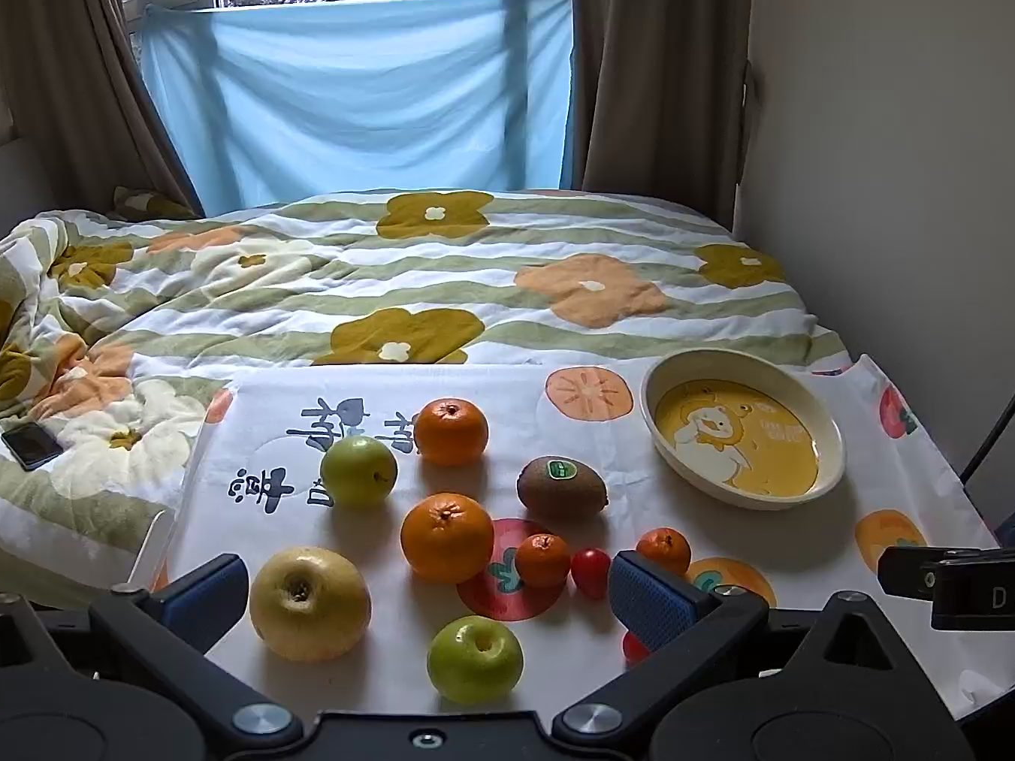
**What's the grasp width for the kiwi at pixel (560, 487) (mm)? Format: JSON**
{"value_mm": 43}

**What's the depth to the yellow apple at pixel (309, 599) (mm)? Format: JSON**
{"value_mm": 296}

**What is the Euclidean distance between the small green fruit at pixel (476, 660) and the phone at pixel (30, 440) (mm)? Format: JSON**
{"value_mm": 848}

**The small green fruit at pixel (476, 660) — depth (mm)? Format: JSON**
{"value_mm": 272}

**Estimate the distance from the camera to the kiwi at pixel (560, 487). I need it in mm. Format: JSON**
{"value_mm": 377}

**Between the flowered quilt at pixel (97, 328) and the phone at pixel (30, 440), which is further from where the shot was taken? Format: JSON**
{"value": "flowered quilt"}

